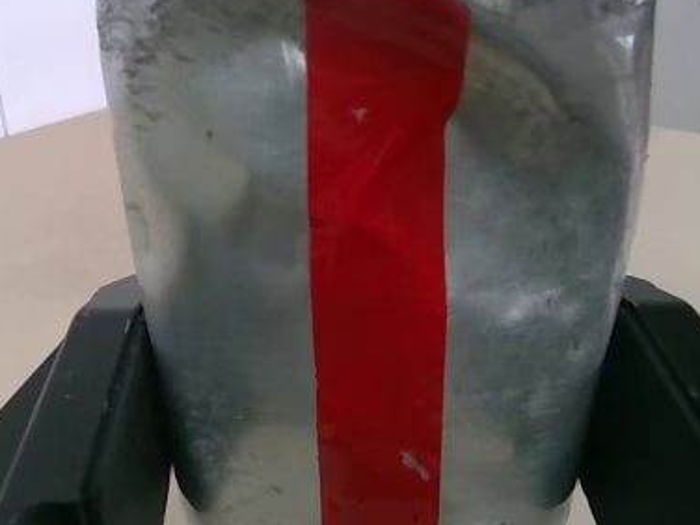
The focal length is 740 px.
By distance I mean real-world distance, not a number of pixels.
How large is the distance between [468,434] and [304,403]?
1.6cm

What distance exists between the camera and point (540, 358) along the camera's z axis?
2.70 inches

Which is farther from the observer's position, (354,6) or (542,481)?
(542,481)

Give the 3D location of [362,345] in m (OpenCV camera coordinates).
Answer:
(0.001, 0.007, 0.065)

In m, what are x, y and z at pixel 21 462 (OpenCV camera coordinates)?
(-0.028, 0.017, 0.060)

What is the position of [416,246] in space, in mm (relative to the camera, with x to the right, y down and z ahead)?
(5, -1, 62)

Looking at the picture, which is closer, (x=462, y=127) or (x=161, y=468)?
(x=462, y=127)

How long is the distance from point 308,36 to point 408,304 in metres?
0.024

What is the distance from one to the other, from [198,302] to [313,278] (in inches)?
0.46

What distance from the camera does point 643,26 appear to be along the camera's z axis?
6.2 centimetres

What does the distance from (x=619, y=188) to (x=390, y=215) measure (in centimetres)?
2.1

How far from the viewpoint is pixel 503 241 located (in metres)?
0.063

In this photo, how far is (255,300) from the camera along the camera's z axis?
2.53 inches

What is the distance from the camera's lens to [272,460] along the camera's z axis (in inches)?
2.86

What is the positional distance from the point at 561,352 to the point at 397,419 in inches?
0.64

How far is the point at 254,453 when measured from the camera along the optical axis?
73mm

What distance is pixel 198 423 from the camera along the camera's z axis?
2.92 inches

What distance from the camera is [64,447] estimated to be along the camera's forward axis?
0.061 m

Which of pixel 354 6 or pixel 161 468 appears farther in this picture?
pixel 161 468

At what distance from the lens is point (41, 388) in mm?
69
